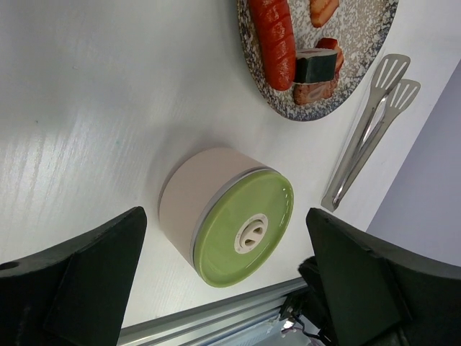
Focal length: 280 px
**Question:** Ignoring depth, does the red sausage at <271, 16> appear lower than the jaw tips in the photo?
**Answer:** No.

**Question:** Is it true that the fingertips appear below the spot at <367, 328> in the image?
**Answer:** No.

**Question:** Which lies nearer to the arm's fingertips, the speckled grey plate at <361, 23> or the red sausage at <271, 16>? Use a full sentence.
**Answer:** Of the speckled grey plate at <361, 23> and the red sausage at <271, 16>, the manipulator's fingertips sit nearer to the red sausage.

